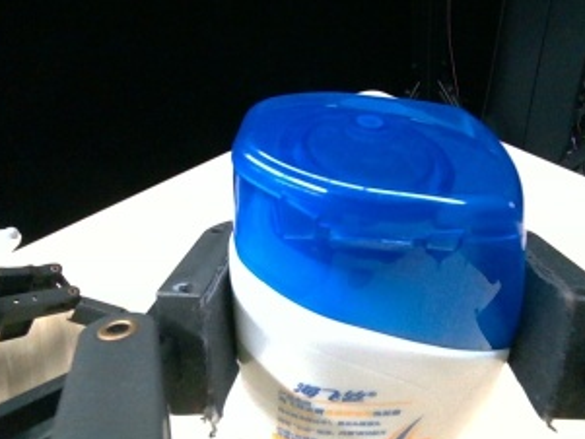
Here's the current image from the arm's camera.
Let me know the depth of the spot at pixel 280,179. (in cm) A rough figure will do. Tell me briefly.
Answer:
6 centimetres or so.
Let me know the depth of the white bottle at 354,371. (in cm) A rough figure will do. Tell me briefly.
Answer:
7 centimetres or so.
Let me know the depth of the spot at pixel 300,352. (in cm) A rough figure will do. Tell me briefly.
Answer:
7 centimetres or so.
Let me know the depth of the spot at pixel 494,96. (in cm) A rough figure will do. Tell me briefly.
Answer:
120 centimetres or so.
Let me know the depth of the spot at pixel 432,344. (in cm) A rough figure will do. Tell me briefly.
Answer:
7 centimetres or so.
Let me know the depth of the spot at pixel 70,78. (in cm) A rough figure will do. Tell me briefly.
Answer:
72 centimetres or so.
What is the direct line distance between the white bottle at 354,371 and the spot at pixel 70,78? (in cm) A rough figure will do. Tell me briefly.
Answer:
approx 79 centimetres
